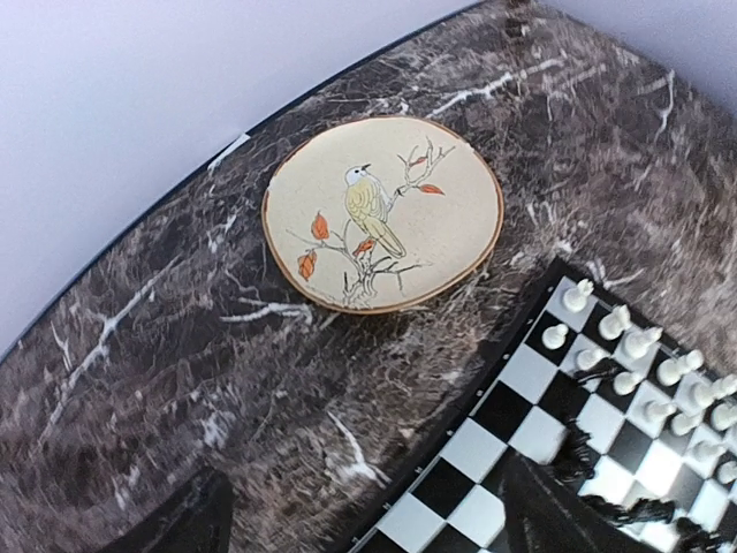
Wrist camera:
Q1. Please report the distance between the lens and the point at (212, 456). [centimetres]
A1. Somewhere near 27.1 centimetres.

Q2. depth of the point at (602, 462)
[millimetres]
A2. Its depth is about 211 millimetres.

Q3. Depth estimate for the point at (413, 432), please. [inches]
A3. I'd estimate 10.3 inches.

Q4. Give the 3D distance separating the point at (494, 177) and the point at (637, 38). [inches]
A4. 18.0 inches

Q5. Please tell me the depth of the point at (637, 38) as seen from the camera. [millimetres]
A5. It's roughly 435 millimetres from the lens.

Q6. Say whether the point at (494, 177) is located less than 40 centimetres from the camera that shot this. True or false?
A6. True.

